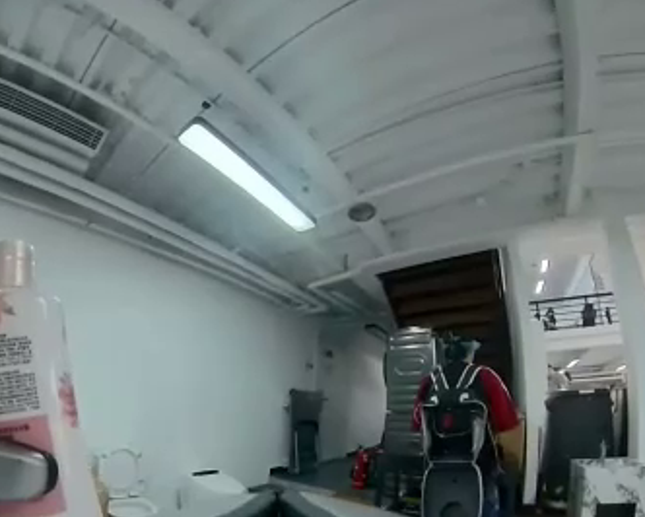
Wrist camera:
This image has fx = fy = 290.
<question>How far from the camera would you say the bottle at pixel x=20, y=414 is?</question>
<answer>0.3 ft, roughly.</answer>
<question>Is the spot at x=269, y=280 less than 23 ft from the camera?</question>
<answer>Yes.</answer>
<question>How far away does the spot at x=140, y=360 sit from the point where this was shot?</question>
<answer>Maybe 7.3 ft.</answer>
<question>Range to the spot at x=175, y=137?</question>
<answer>About 6.8 ft.</answer>
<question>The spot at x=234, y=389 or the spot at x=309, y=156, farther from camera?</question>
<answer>The spot at x=234, y=389 is the farther one.</answer>
